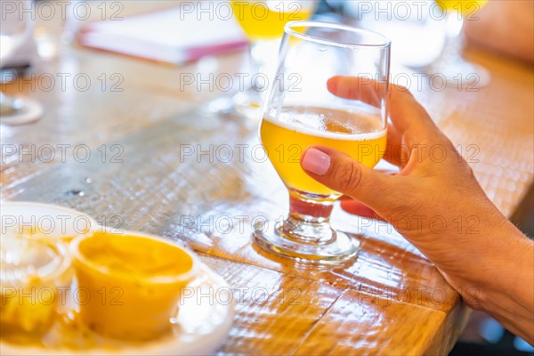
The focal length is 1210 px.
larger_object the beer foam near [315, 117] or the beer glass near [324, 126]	beer glass
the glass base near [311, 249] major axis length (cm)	5.8
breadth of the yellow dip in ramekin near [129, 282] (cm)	4.9
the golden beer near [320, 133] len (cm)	6.6
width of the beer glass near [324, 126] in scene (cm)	6.9
